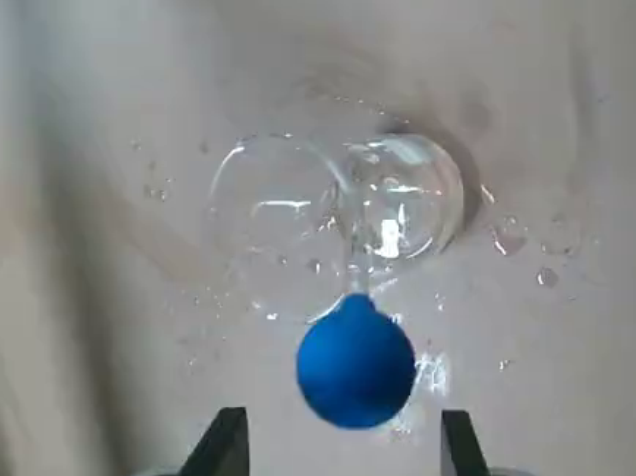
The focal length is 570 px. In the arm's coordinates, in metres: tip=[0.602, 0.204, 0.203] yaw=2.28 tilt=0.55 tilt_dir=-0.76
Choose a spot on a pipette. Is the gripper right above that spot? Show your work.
Pipette: pixel (355, 365)
Where the gripper would land: (347, 431)
Offset right in the picture ≈ 0.002 m
Offset up in the picture ≈ 0.019 m
Picture right, in the arm's axes = (cos(yaw), sin(yaw)) = (cos(2.28), sin(2.28)) = (-0.651, 0.759)
Picture up, in the arm's axes = (-sin(yaw), cos(yaw)) = (-0.759, -0.651)
Move = offset right × picture right + offset up × picture up = 0.002 × (-0.651, 0.759) + 0.019 × (-0.759, -0.651) = (-0.016, -0.011) m
Target = tip + move = (0.602, 0.204) + (-0.016, -0.011) = (0.586, 0.193) m
Length of the move = √((-0.016)² + (-0.011)²) = 0.019 m
Lined up (within 0.02 m)? 0.019 < 0.02, so yes
